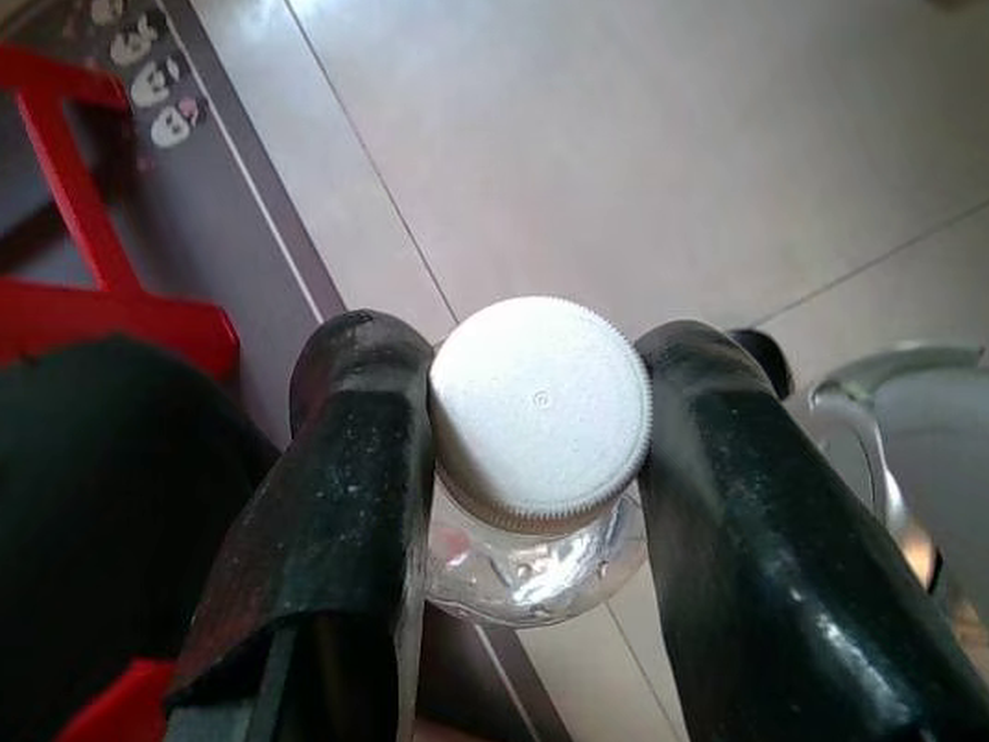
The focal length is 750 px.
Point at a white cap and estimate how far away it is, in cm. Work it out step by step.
Pixel: (539, 386)
Opposite edges: (540, 298), (540, 532)
Size in pixels = 532 - 298 = 234 px
Actual size ≈ 2.8 cm
Depth = focal length · actual size / size in pixels = 750 · 2.8 / 234 = 9.0 cm
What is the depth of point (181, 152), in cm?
79.0
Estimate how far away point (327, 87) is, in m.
0.743
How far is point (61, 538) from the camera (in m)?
0.277
